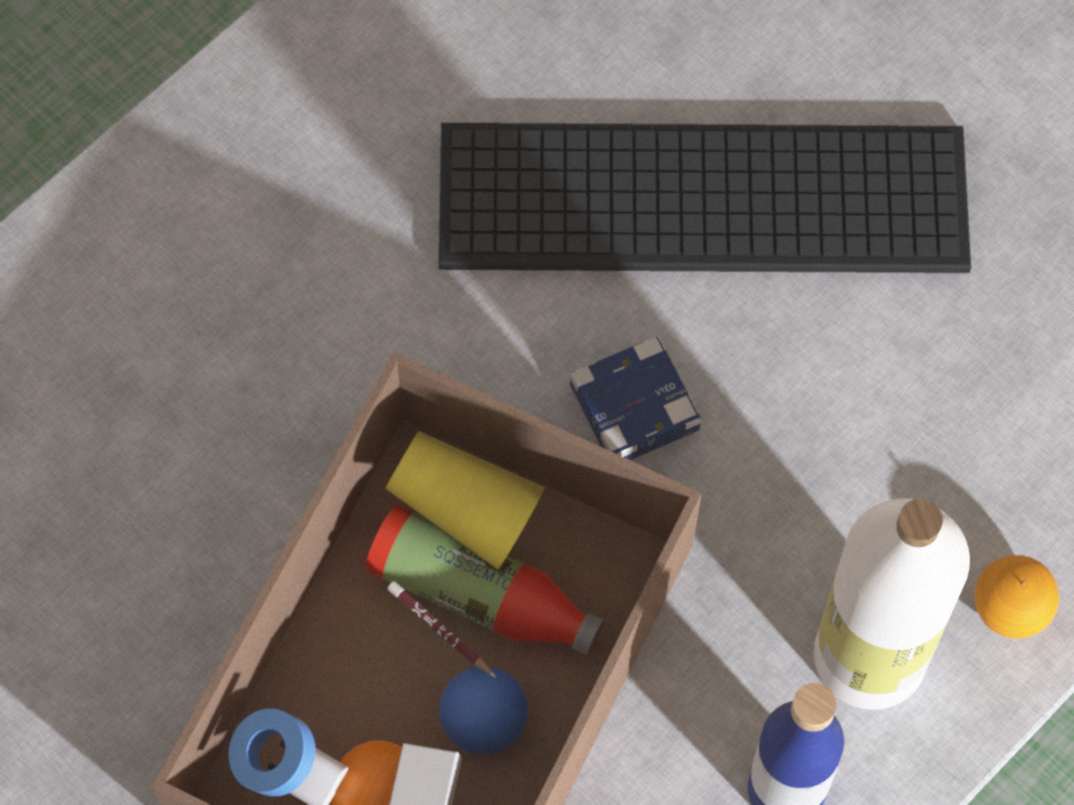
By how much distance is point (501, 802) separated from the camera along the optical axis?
2.25 metres

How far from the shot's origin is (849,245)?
241.5 centimetres

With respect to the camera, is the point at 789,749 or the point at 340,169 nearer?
the point at 789,749

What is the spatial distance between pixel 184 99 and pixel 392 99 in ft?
0.57

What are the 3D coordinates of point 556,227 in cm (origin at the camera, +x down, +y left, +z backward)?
(-14.3, -1.6, -242.0)

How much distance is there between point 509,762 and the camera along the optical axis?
7.432 ft

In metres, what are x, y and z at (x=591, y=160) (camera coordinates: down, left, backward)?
(-0.199, -0.045, -2.443)

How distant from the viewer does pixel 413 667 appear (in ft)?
7.52

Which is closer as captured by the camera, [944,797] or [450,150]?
[944,797]

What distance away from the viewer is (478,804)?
2.25 m

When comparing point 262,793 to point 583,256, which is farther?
point 583,256

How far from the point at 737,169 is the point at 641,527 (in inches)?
12.62

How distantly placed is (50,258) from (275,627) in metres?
0.39

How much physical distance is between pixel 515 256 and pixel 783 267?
0.22 metres

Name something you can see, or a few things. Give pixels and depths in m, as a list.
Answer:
- cup (465, 495): 2.220 m
- bottle (890, 602): 2.065 m

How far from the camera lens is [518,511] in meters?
2.22

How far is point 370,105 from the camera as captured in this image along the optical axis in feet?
8.14

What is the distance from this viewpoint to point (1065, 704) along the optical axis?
2.94 metres
